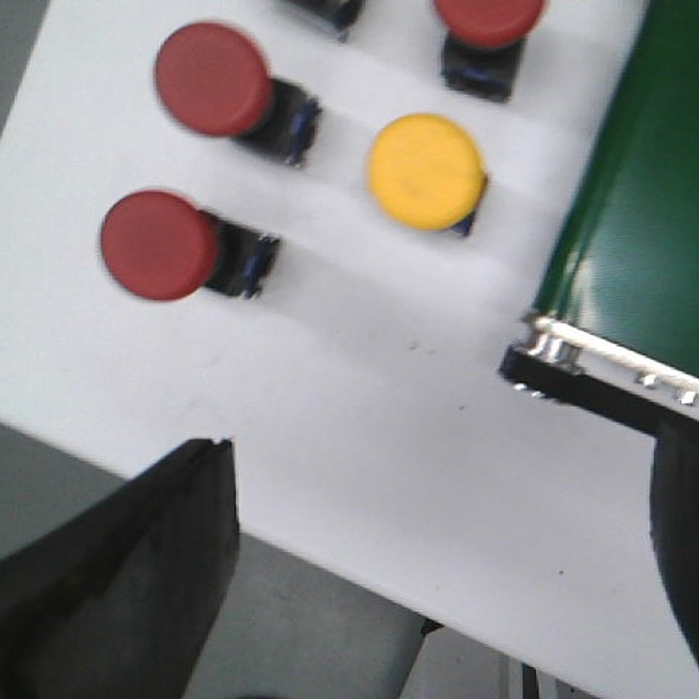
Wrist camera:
Measured along the approach axis, the fingertips are short of the red button seen at [213, 76] by 14.9 centimeters.
With the gripper as reference, the red button seen at [213, 76] sits to the left.
In the wrist camera frame, the gripper points at the red button seen at [213, 76] by going up.
